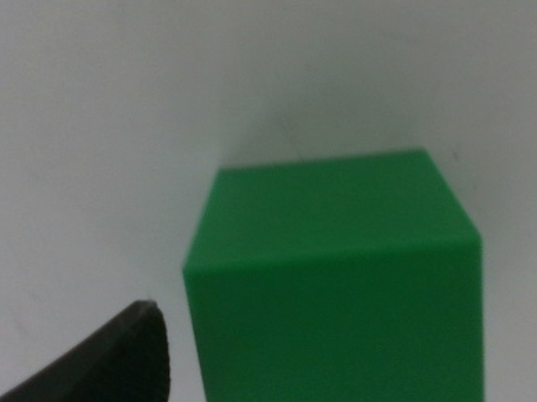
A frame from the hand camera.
* **sideways alignment to the green cube (mm; count right as positive):** -5
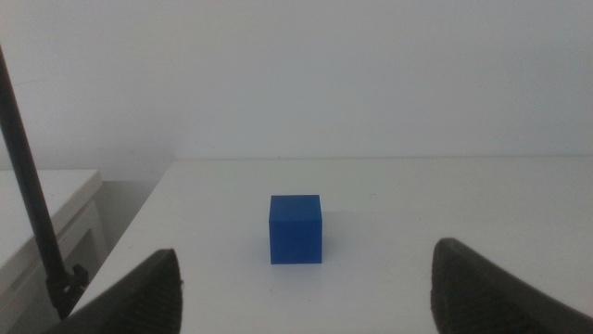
* **sideways alignment to the thin dark rod (mm; count right as positive):** -270
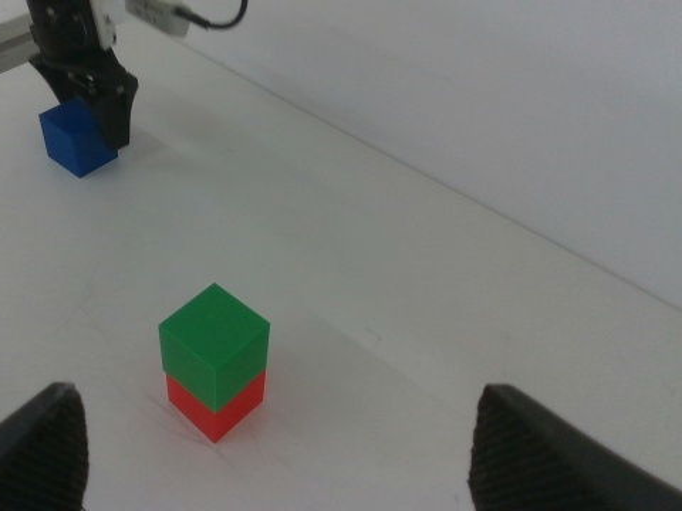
* **sideways alignment to the green cube @ (212, 341) (mm; use signs: + is right):** -31
